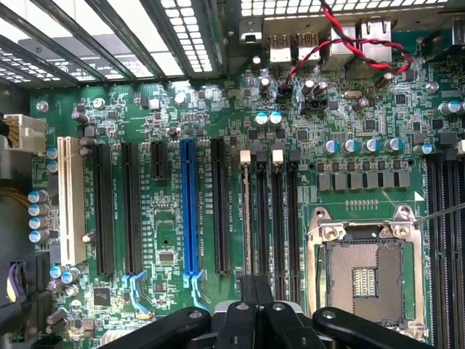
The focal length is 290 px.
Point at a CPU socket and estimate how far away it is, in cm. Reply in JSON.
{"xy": [363, 276], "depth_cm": 19.2}
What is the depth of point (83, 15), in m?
0.12
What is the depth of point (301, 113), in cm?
19.5
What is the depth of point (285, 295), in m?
0.19
